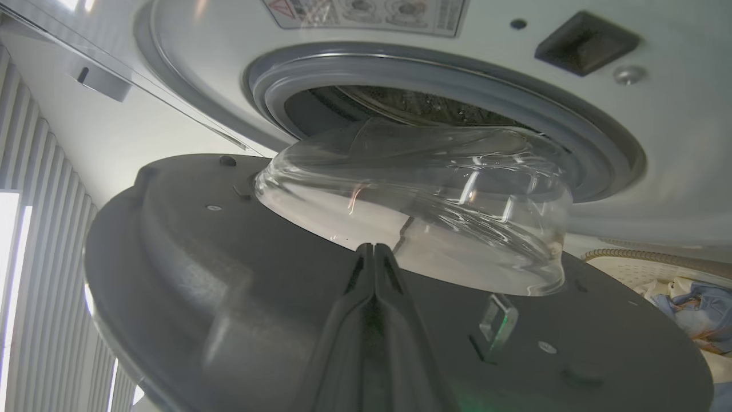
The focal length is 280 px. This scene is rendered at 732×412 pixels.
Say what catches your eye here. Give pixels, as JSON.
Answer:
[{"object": "grey rubber gasket", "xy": [457, 71]}]

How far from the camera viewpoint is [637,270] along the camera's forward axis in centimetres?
38.2
